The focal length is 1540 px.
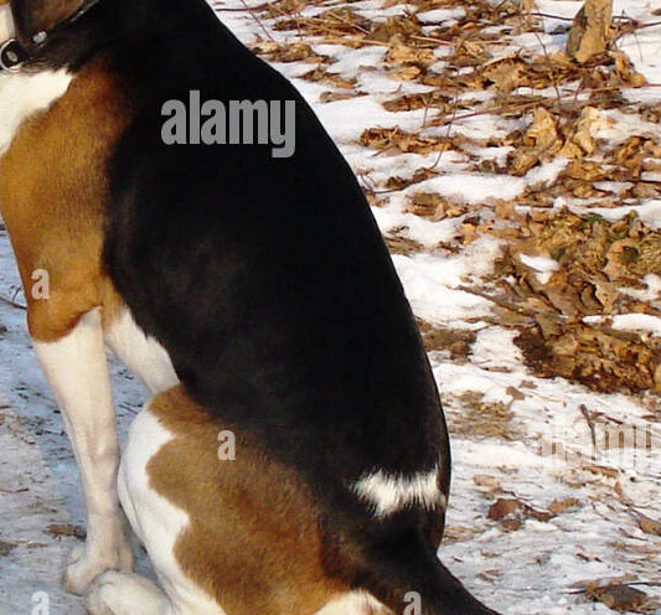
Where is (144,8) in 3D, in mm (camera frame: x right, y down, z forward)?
(-410, -660, 3350)

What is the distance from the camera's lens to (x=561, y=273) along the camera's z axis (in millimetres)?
4965

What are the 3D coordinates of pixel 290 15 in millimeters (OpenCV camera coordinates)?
(-180, -1334, 6981)

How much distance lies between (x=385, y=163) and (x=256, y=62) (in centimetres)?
222

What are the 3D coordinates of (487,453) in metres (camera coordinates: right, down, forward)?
(0.42, 0.38, 4.18)

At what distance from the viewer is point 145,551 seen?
353cm

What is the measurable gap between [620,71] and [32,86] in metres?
3.21

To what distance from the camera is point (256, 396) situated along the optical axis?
9.96 feet

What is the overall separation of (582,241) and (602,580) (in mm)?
1651

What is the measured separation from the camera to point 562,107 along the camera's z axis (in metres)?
5.83

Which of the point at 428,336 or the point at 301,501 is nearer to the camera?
the point at 301,501

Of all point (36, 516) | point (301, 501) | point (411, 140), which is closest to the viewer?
point (301, 501)

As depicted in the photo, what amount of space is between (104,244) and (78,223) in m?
0.07

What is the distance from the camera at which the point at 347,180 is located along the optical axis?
3.32 metres

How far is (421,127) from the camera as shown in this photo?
5827mm

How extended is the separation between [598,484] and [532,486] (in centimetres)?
18

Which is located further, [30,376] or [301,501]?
[30,376]

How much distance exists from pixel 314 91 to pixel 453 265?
1.49 meters

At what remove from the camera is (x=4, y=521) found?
363 centimetres

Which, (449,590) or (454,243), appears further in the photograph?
(454,243)

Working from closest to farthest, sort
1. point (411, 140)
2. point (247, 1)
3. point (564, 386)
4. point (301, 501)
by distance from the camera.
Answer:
point (301, 501)
point (564, 386)
point (411, 140)
point (247, 1)

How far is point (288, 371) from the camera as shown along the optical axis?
3031mm

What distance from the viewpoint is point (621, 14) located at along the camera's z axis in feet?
21.7
